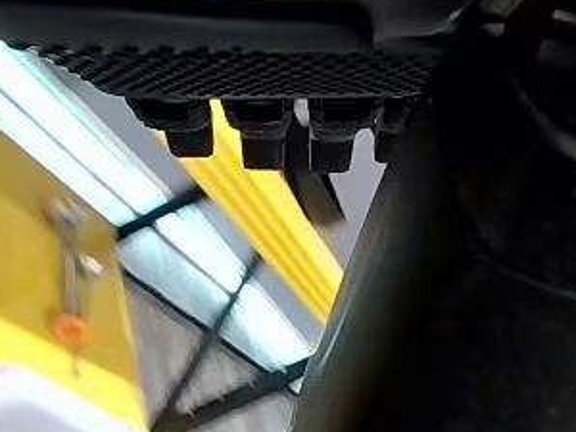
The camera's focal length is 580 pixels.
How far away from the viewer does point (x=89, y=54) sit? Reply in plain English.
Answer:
Estimated at 7.3 centimeters.
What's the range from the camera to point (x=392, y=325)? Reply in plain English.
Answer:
6.8 centimeters.
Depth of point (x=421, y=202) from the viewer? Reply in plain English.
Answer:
The depth is 6.4 centimeters.
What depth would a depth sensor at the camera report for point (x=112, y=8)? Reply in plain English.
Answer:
Its depth is about 6.0 centimeters.
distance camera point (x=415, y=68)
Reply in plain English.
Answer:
Estimated at 7.4 centimeters.
